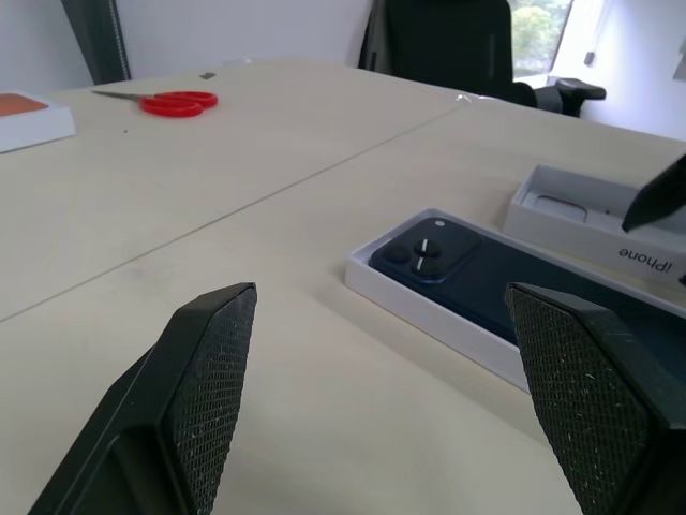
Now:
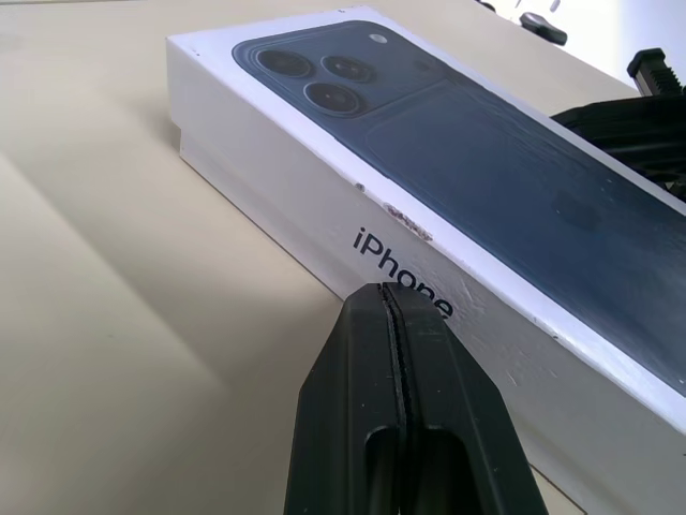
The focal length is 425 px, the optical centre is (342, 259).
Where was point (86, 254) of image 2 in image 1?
[302, 333]
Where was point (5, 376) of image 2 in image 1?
[288, 392]
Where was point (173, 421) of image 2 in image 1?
[370, 405]
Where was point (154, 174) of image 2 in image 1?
[320, 284]
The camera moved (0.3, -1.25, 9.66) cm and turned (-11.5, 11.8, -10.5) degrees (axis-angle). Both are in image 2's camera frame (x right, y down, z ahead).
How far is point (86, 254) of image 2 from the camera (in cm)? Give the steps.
In image 1: (302, 333)
Lens distortion: small
With the camera's turn undone = (302, 333) rotated by (11.5, -11.8, 10.5) degrees = (206, 231)
Shift in x = 206 − 86 = 120 px
Pixels from centre = 206 − 342 = -136 px
Depth = (focal length × move right − pixels from centre × move ahead) ÷ shift = (425 × 0.3 − (-136) × 9.66) ÷ 120 = (127.5 − (-1313.76)) ÷ 120 = 1441.26 ÷ 120 = 12.0 cm
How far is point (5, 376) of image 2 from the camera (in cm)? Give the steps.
In image 1: (288, 392)
Lens distortion: small
With the camera's turn undone = (288, 392) rotated by (11.5, -11.8, 10.5) degrees = (183, 287)
Shift in x = 183 − 5 = 178 px
Pixels from centre = 183 − 342 = -159 px
Depth = (focal length × move right − pixels from centre × move ahead) ÷ shift = (425 × 0.3 − (-159) × 9.66) ÷ 178 = (127.5 − (-1535.94)) ÷ 178 = 1663.44 ÷ 178 = 9.3 cm
